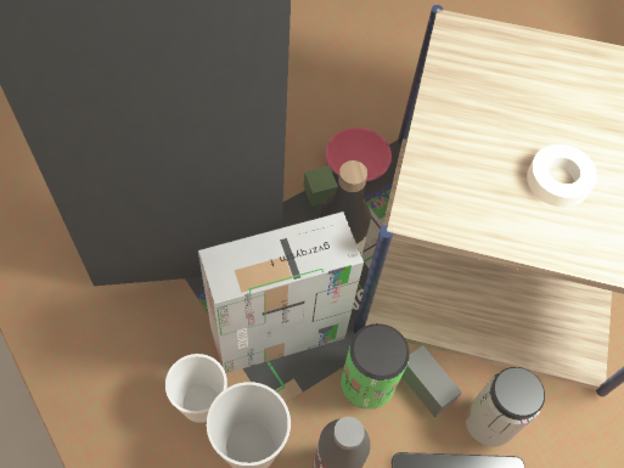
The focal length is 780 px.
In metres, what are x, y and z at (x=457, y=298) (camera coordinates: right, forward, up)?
(0.189, 1.017, -0.083)

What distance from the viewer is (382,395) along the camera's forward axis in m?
0.905

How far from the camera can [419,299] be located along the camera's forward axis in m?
1.014

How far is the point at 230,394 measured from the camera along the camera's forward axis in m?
0.853

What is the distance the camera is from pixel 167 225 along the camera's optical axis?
35.19 inches

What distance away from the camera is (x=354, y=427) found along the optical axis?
0.774 m

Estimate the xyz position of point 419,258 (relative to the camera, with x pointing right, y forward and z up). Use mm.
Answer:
(142, 1042, -32)

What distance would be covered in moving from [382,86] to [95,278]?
0.521m

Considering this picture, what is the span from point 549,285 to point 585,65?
0.295m

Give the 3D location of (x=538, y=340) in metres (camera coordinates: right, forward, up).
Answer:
(0.285, 0.995, -0.135)

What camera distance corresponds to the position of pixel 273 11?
617mm

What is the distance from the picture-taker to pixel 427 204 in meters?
0.788

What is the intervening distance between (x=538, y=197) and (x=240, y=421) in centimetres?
42.6

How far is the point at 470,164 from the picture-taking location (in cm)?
81.4

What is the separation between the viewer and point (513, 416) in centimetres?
83.3
